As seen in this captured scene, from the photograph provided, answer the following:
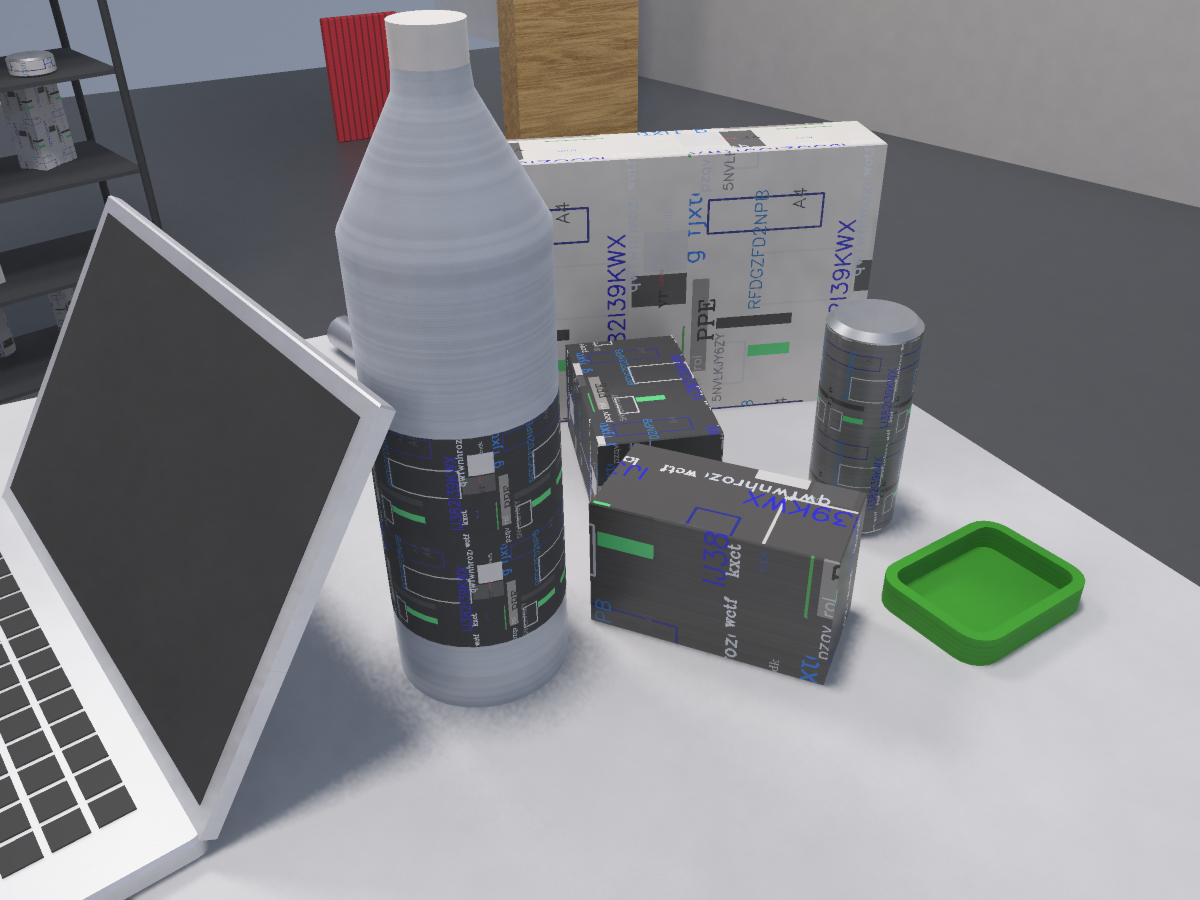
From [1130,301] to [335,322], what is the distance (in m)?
2.29

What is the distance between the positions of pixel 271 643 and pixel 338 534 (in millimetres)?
55

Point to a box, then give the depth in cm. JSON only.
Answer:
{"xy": [725, 559], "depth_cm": 51.0}

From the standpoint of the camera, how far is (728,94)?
4.25 meters

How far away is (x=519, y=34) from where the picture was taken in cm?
341.2

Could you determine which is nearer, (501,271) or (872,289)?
(501,271)

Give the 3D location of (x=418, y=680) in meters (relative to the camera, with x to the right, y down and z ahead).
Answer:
(-0.090, 0.115, 0.522)

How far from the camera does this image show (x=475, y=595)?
1.569 feet

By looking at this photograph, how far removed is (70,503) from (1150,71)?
3.32m

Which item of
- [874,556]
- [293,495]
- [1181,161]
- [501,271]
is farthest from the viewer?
[1181,161]

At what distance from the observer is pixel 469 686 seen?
50.9 cm

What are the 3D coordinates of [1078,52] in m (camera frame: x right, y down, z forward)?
(1.453, -1.207, 3.188)

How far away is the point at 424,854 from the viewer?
44.6cm

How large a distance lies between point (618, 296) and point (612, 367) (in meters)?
0.05

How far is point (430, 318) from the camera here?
40.4 cm

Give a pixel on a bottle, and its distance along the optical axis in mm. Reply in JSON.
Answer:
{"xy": [459, 376], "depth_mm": 418}

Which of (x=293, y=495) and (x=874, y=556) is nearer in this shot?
(x=293, y=495)

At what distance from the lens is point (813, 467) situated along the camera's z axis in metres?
0.62

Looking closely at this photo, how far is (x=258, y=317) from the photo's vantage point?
0.48 metres
